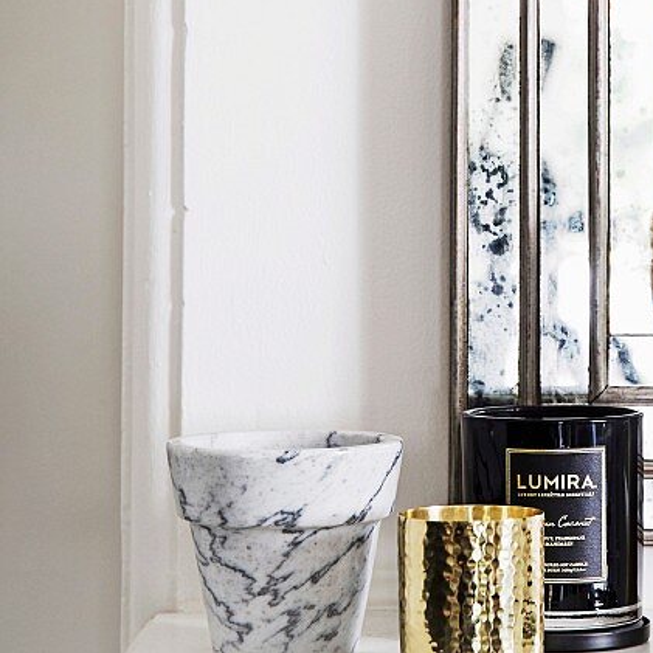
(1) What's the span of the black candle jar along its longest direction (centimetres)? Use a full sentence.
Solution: Physically, the black candle jar is about 13 cm in length.
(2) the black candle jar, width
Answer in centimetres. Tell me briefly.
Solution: The black candle jar is roughly 9 cm across.
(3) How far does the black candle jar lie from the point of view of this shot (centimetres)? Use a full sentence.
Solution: The black candle jar is at a depth of 127 cm.
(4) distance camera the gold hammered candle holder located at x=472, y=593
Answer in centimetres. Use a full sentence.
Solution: Along the camera's viewing axis, the gold hammered candle holder located at x=472, y=593 is 121 cm out.
